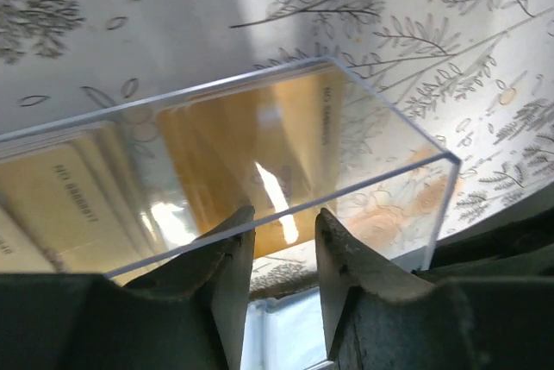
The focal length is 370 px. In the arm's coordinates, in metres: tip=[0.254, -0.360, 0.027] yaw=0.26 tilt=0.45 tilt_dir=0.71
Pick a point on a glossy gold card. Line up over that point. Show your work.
Glossy gold card: pixel (252, 139)
Spot straight below the gripper: (271, 194)
Offset right in the image ≈ -0.007 m
Offset up in the image ≈ 0.031 m
Image right, in the arm's axes = (cos(yaw), sin(yaw)) = (cos(0.26), sin(0.26)) = (0.966, 0.257)
Image up, in the arm's axes = (-sin(yaw), cos(yaw)) = (-0.257, 0.966)
Move = offset right * image right + offset up * image up = -0.007 * (0.966, 0.257) + 0.031 * (-0.257, 0.966) = (-0.015, 0.028) m
Goal = tip + move = (0.254, -0.360) + (-0.015, 0.028) = (0.239, -0.332) m
Length of the move = sqrt((-0.015)^2 + 0.028^2) = 0.032 m
Lined up before the move (within 0.02 m)? 0.032 >= 0.02, so no
